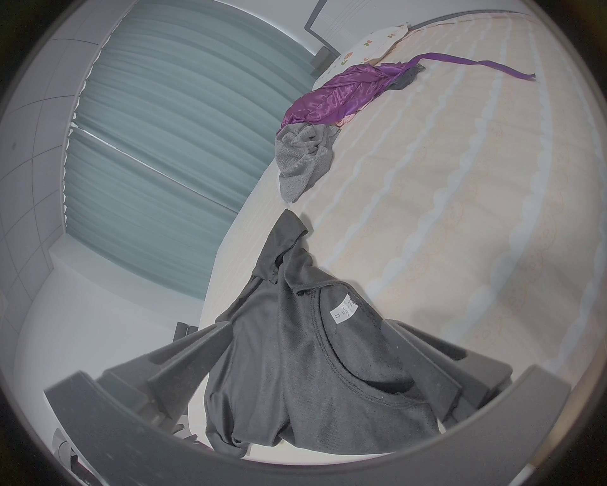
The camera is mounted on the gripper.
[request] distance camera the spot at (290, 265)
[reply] 0.236 meters.
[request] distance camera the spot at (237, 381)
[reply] 0.256 meters.
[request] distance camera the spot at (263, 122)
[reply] 1.233 meters.
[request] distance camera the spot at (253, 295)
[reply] 0.343 meters.
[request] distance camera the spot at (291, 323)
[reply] 0.196 meters.
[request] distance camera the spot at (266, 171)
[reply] 1.136 meters.
